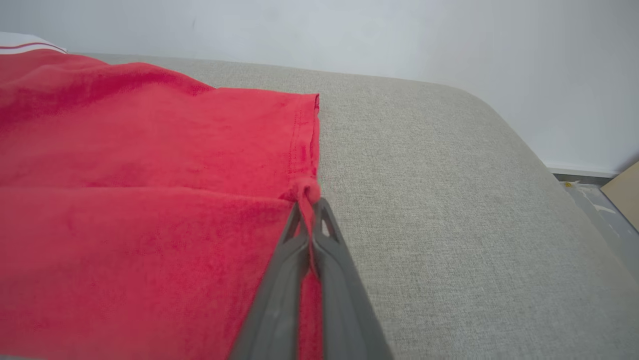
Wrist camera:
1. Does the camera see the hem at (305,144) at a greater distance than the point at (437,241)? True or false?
true
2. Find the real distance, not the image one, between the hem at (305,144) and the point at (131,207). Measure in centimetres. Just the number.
12.8
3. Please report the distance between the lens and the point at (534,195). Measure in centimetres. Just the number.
23.2
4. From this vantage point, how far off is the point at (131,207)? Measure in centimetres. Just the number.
14.4
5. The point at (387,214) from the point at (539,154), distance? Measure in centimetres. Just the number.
79.4
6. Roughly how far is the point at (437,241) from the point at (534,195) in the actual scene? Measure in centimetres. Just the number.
14.1
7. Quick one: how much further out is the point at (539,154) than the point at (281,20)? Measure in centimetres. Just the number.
27.8
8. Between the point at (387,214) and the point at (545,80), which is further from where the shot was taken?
point at (545,80)
